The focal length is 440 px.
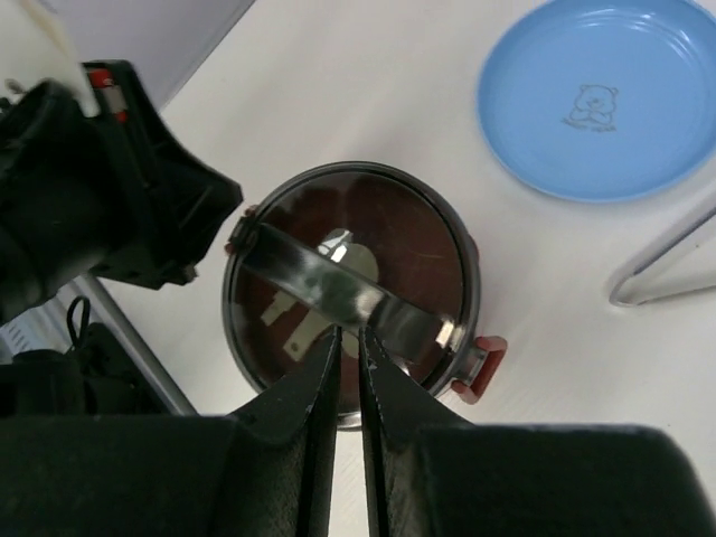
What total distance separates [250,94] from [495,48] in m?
0.268

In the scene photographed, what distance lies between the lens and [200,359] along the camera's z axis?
45.0 cm

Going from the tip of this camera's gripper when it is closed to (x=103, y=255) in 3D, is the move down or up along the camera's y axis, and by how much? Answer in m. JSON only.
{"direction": "up", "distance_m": 0.027}

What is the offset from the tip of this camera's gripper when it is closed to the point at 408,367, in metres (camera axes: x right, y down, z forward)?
(0.028, 0.026, 0.062)

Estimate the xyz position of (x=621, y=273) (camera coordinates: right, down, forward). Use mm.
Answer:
(214, 1, 353)

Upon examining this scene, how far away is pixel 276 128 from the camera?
1.566ft

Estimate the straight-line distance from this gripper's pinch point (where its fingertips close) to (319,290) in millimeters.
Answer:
56

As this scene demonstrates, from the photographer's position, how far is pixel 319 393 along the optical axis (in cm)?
8.9

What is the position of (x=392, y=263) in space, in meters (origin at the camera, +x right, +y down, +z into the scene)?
(0.018, -0.005, 0.228)

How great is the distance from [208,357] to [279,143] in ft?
0.779

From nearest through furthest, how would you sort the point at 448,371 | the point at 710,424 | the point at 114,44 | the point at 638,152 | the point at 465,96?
the point at 448,371, the point at 710,424, the point at 638,152, the point at 465,96, the point at 114,44

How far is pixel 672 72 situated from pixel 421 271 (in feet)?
1.056

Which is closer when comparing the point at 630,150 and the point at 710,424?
the point at 710,424

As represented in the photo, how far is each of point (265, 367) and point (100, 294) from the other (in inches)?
14.05

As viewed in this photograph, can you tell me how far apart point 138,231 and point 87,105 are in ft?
0.173

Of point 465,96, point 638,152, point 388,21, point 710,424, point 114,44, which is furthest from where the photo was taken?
point 114,44

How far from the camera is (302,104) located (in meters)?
0.474

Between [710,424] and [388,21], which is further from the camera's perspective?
[388,21]

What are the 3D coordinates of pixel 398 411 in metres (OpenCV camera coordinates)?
(0.007, 0.025, 0.079)

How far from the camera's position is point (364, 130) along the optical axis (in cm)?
44.6

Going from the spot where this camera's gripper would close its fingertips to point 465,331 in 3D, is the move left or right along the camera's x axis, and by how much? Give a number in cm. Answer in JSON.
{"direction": "right", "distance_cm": 5.4}

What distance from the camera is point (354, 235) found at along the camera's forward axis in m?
0.240

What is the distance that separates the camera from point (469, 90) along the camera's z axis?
0.422 metres

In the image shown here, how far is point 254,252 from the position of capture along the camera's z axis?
22.9cm

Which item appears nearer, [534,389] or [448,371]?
[448,371]

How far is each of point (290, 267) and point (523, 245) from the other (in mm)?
245

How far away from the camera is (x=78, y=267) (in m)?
0.177
